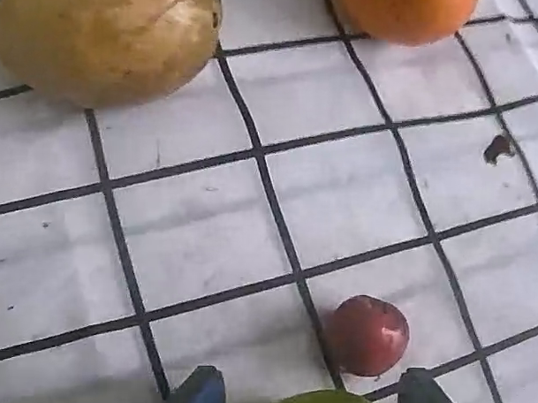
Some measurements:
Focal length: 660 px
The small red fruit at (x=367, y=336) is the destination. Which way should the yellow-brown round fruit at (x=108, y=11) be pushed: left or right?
Right
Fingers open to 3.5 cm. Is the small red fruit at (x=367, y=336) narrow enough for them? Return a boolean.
True
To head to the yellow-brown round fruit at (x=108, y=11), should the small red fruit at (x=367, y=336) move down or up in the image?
Up
